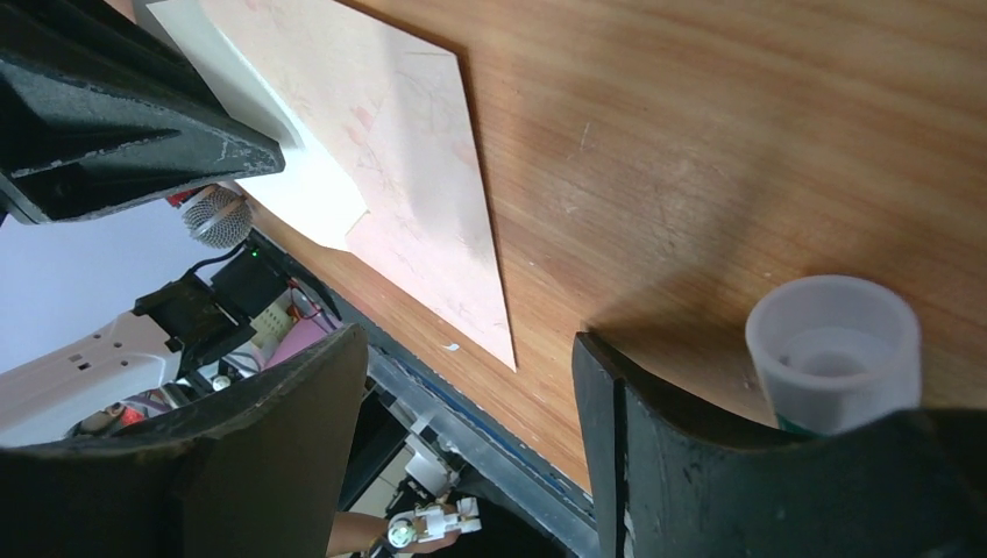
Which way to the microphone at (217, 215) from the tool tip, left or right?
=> left
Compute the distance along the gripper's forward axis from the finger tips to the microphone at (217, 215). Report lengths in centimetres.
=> approx. 20.6 centimeters
